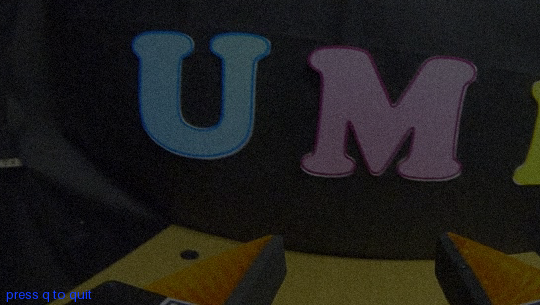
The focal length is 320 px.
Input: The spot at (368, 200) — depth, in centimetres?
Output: 68.2
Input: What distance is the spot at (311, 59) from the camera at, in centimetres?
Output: 59.6
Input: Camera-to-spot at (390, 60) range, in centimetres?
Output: 56.2
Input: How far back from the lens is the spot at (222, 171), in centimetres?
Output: 75.5
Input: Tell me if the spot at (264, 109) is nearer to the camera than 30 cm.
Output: no
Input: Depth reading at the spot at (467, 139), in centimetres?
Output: 57.3
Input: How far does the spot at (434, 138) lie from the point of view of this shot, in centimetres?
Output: 57.9
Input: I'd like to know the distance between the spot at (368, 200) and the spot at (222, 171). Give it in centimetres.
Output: 34.3
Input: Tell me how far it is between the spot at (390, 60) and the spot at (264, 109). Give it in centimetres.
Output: 28.2
